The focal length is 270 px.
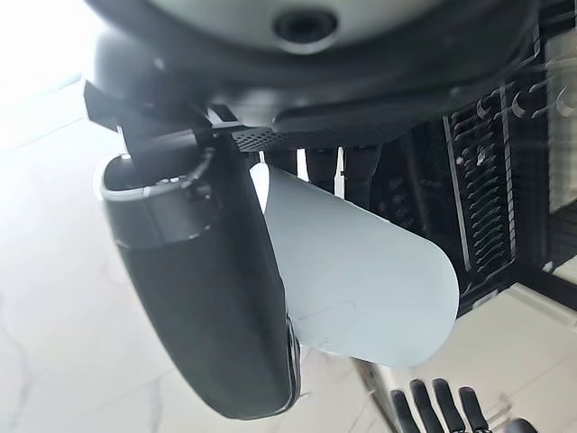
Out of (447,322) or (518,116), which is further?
(518,116)

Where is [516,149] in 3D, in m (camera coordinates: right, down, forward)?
(0.365, -0.124, 0.438)

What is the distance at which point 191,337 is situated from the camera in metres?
0.069

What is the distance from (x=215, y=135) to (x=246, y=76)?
0.053ft

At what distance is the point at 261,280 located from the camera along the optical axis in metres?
0.074

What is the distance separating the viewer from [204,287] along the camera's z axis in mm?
64

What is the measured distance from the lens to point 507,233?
49.9 cm

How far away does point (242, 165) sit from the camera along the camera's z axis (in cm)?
6.8

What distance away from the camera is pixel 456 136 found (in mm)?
414

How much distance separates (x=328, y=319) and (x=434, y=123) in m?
0.397

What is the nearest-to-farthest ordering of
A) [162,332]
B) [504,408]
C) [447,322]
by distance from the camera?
1. [162,332]
2. [447,322]
3. [504,408]

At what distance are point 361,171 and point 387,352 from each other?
0.084 metres

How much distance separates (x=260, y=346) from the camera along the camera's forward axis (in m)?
0.077

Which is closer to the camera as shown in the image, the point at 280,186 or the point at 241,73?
the point at 241,73

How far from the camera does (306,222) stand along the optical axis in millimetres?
106

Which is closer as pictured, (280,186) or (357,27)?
(357,27)

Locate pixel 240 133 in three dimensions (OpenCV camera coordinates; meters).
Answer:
(-0.012, -0.022, 0.064)

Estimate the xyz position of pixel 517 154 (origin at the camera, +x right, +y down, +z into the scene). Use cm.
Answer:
(37.2, -11.7, 44.3)

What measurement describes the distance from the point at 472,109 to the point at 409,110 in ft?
1.481

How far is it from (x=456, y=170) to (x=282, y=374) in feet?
1.514

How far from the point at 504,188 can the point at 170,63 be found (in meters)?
0.571

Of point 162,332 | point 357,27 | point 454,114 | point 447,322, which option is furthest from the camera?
point 454,114

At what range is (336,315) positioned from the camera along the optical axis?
0.112 meters
